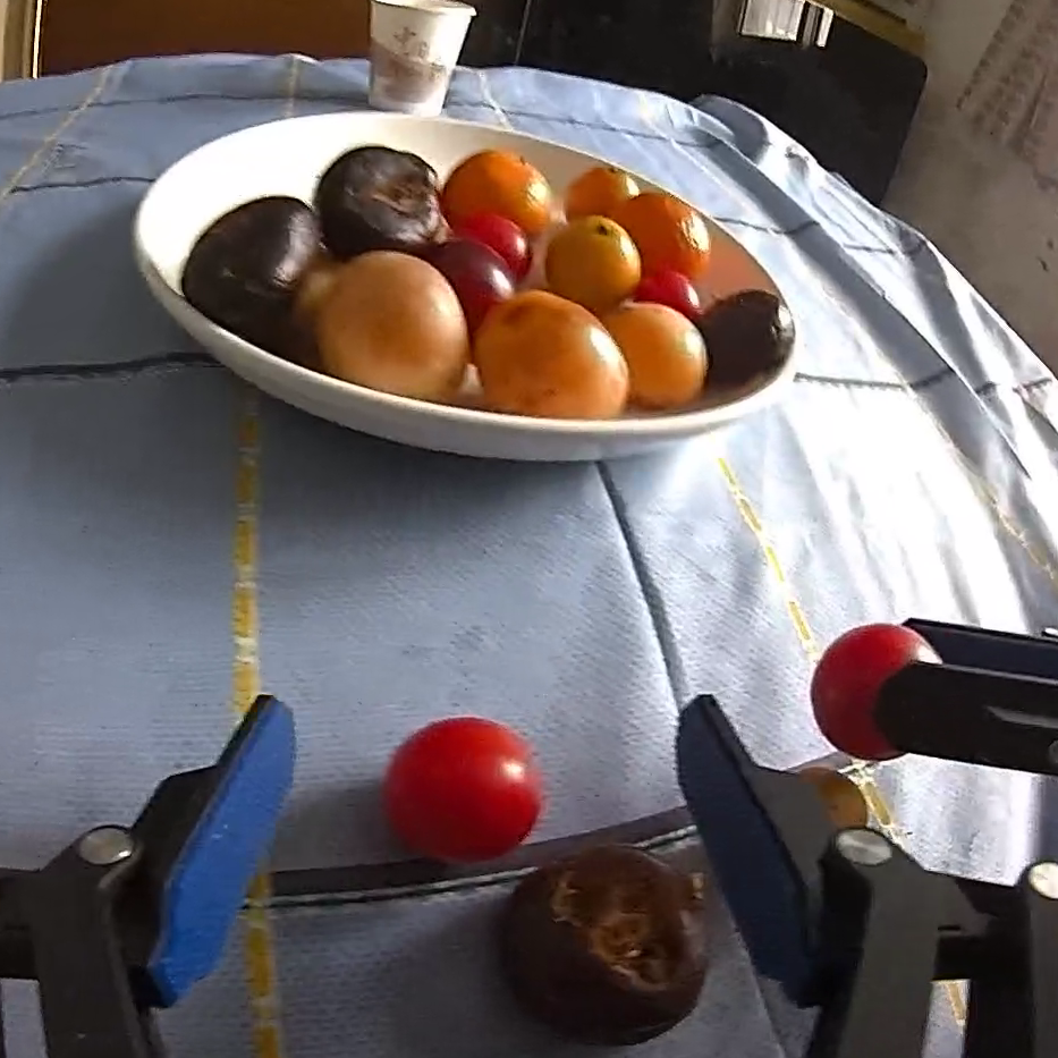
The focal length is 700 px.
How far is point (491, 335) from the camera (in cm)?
18.2
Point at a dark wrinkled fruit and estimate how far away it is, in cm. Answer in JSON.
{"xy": [604, 945], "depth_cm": 11.0}
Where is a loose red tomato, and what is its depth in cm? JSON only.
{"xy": [463, 788], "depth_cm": 12.1}
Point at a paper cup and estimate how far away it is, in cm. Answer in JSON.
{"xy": [415, 51], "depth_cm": 38.7}
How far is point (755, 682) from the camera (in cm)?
18.1
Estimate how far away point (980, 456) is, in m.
0.285
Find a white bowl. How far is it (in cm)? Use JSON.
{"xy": [222, 355], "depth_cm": 17.2}
